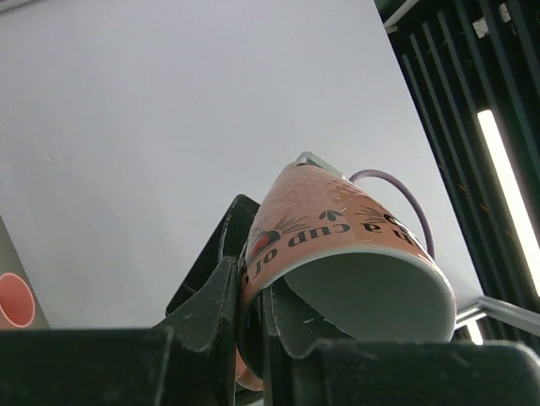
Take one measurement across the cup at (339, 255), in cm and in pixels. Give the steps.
True size ≈ 5.8 cm
Edges: (244, 266), (421, 246)
Size in the image = √((421 − 244)² + (266 − 246)²) = 178 px
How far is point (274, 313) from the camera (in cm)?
8.8
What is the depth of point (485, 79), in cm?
206.2
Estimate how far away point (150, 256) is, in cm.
81.9
